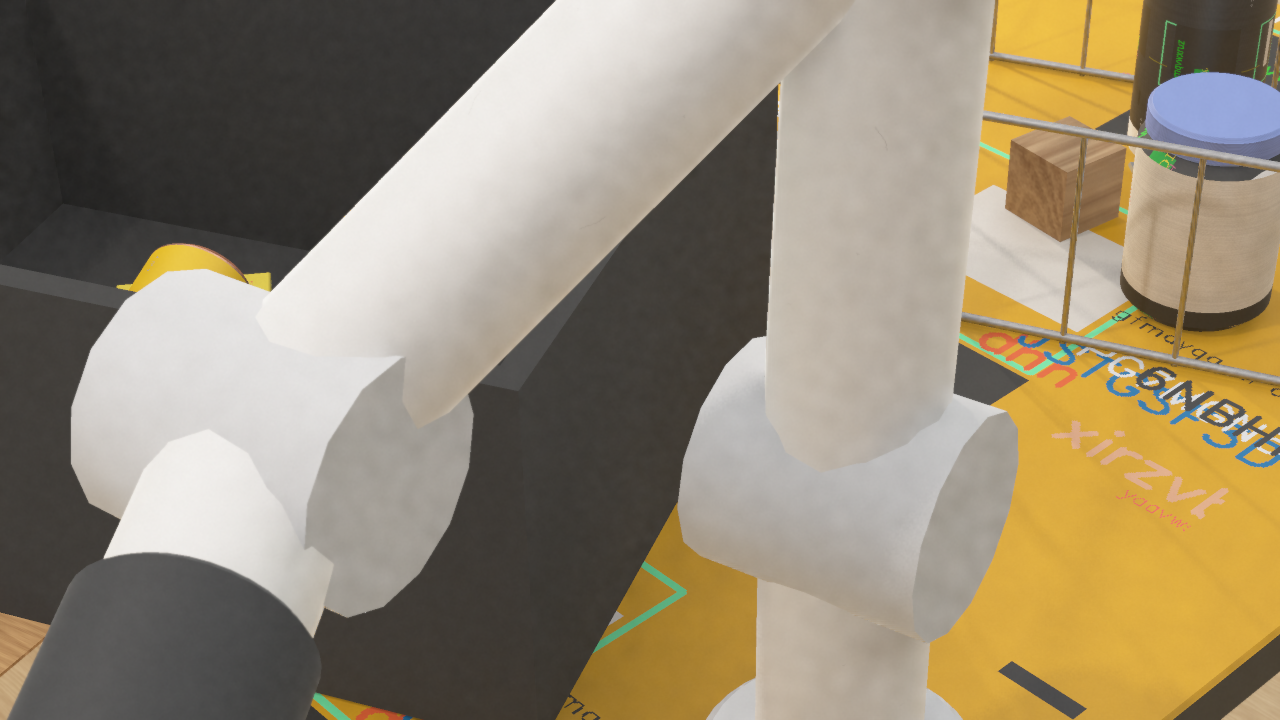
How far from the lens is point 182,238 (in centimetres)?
119.2

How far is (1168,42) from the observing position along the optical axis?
3.941 feet

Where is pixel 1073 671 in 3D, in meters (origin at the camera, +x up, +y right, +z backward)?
(-0.124, 0.173, -0.924)

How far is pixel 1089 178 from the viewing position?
1173mm

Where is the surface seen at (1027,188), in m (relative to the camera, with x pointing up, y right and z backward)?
(0.088, 0.199, -1.190)

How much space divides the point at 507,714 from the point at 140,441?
0.907 ft

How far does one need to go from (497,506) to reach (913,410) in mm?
176

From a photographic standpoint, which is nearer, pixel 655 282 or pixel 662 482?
pixel 655 282

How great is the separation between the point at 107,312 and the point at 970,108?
1.110 feet

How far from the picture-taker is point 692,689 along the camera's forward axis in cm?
91.9

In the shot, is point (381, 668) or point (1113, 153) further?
point (1113, 153)

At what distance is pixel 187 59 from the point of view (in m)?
1.14

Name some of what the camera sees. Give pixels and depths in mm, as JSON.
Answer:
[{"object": "jar", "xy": [1225, 204], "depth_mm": 1068}]

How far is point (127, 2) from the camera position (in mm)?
1132

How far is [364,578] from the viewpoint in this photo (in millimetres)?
661

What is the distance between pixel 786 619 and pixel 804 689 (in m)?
0.03

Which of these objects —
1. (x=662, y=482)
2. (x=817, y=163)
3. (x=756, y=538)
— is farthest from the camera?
(x=662, y=482)

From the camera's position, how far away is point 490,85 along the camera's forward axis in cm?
64.6
